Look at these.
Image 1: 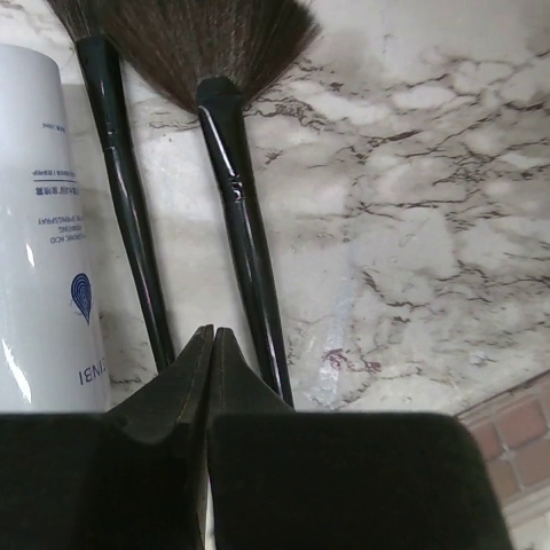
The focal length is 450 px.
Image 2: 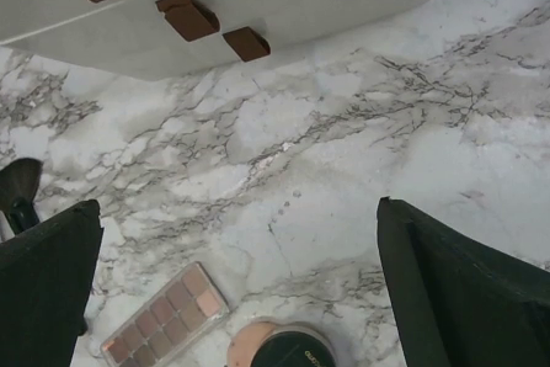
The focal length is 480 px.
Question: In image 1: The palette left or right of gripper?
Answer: Right.

